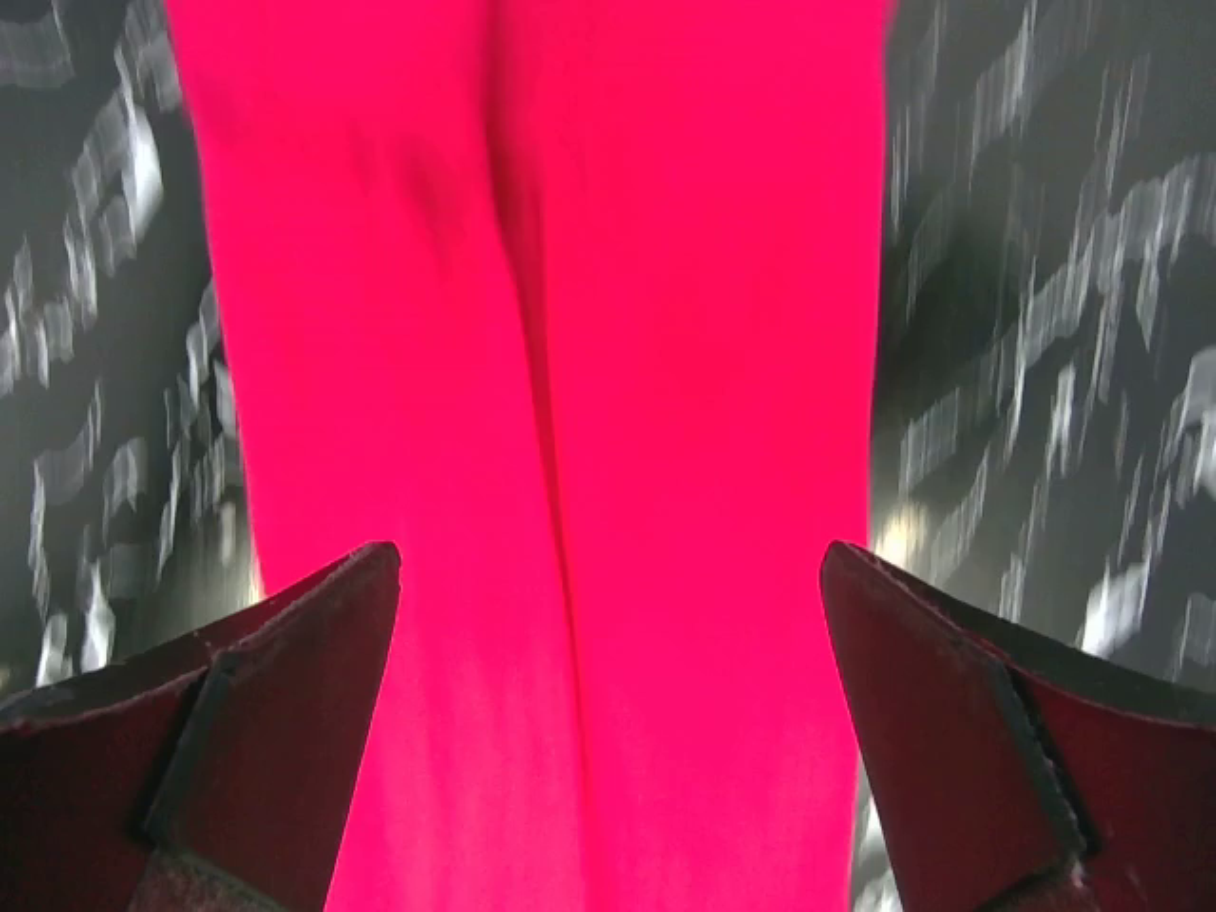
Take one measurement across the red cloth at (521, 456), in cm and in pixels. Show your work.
Real span ≈ 21.2 cm
Endpoints: (246, 456), (865, 456)
Span in the image = 865 - 246 = 619 px
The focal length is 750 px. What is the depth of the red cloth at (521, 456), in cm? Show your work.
Distance from the camera = focal length * real span / span in the image = 750 * 21.2 / 619 = 25.7 cm
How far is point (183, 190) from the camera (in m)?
0.236
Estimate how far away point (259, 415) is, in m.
0.250
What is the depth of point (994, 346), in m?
0.250
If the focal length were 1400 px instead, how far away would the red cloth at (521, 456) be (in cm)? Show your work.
Distance from the camera = focal length * real span / span in the image = 1400 * 21.2 / 619 = 47.9 cm
